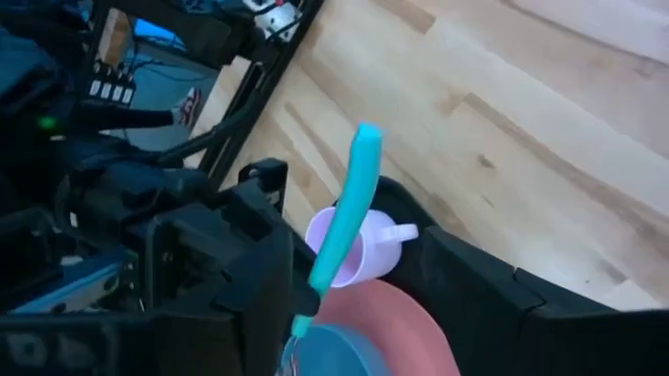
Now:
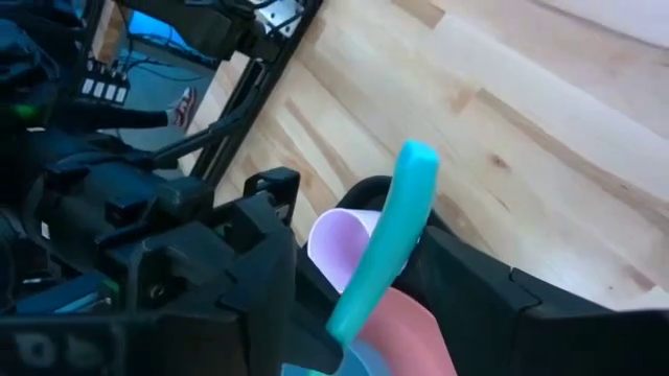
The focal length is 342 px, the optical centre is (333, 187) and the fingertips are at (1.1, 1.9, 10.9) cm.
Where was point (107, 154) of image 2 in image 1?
[118, 154]
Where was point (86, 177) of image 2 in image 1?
[103, 173]
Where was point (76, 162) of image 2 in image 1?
[95, 162]
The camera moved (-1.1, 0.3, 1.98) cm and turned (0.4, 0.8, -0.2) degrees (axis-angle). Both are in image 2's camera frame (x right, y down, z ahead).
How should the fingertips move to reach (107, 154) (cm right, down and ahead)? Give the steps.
Match in image 1: (118, 154)
Lens distortion: small
With the camera's turn undone = (118, 154) rotated by (-0.4, -0.8, 0.2) degrees = (112, 155)
Shift in x = 112 - 107 = 5 px, too small to triangulate
Depth ~ 17.6 cm
Right of the camera ~ -11.8 cm
Down from the camera ~ -1.7 cm
From the fingertips = (right, down, depth) - fingertips = (-11.8, -1.7, 17.6) - (1.1, 1.9, 10.9) = (-12.9, -3.6, 6.7) cm
Between the fingers? no
